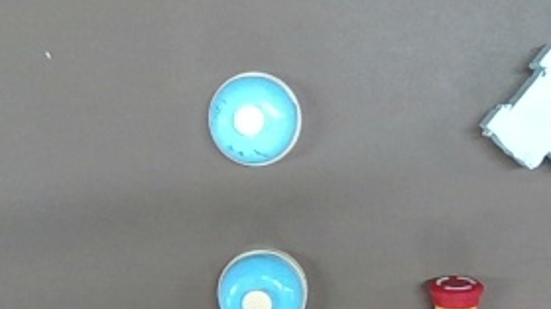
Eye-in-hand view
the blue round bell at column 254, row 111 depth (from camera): 0.50 meters
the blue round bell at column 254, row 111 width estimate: 0.06 meters
